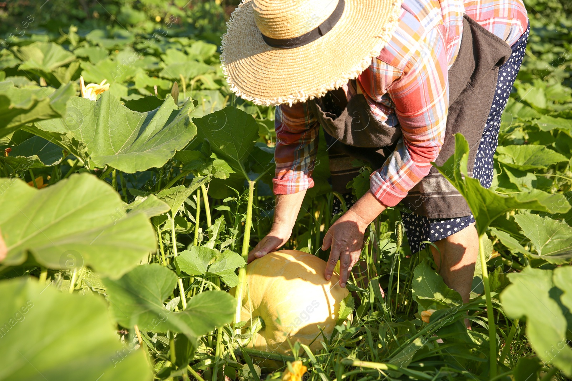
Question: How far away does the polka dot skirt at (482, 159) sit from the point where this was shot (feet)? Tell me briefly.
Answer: Maybe 5.8ft.

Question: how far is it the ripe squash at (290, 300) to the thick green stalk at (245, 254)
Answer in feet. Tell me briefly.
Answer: Approximately 0.6ft.

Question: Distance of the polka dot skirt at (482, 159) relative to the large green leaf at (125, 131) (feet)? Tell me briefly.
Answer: Looks like 3.0ft.

